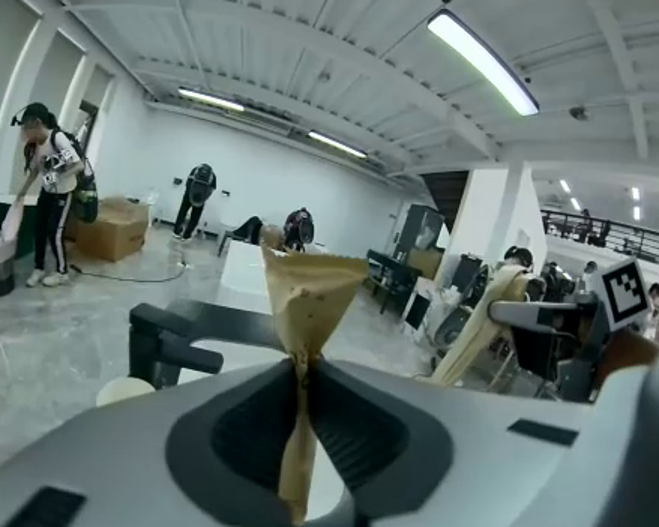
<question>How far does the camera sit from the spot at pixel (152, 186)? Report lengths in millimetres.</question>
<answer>About 3809 millimetres.</answer>
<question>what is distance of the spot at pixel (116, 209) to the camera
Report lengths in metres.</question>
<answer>I'd say 2.032 metres.</answer>
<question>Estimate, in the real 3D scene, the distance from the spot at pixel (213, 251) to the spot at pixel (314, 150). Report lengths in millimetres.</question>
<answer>Around 2939 millimetres, point to point.</answer>
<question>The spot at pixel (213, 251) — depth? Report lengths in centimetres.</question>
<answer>Close to 374.3 centimetres.</answer>
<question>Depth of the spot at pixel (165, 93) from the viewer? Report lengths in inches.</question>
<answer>I'd say 128.2 inches.</answer>
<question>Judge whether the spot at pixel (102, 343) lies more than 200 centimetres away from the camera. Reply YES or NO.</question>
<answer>NO</answer>
